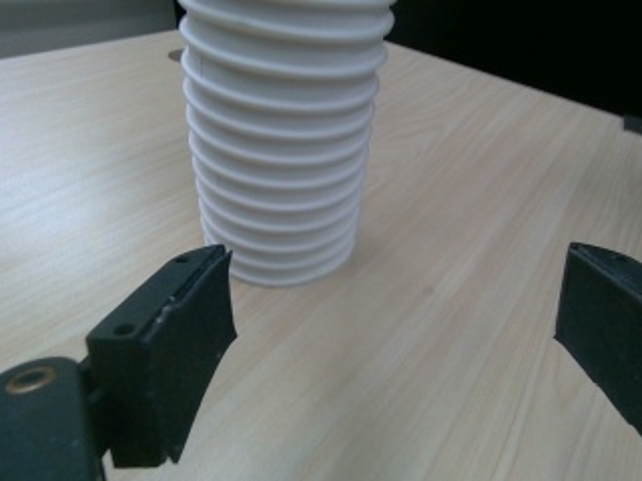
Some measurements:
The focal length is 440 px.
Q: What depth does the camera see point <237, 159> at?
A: roughly 0.185 metres
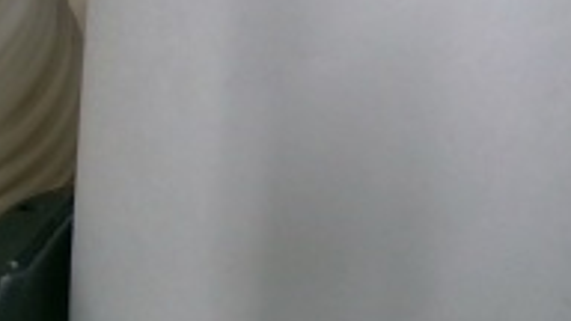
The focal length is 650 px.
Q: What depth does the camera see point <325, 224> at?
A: roughly 0.057 metres
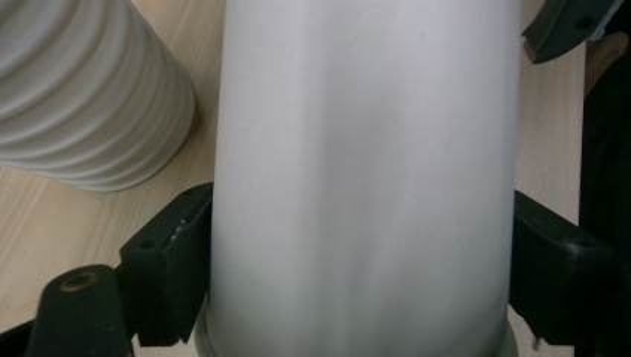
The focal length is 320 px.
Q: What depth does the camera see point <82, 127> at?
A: roughly 0.119 metres
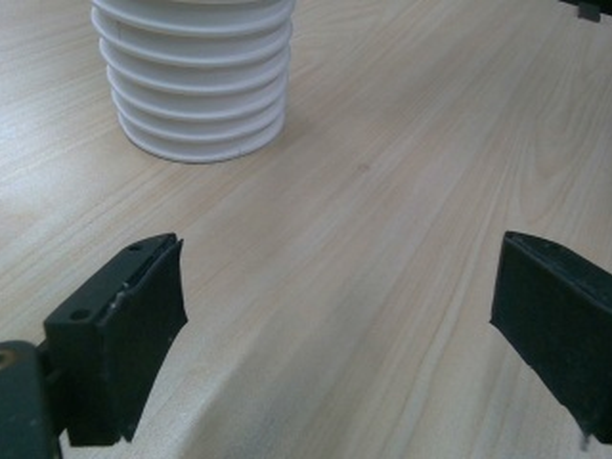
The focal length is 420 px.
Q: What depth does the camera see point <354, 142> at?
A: roughly 0.225 metres
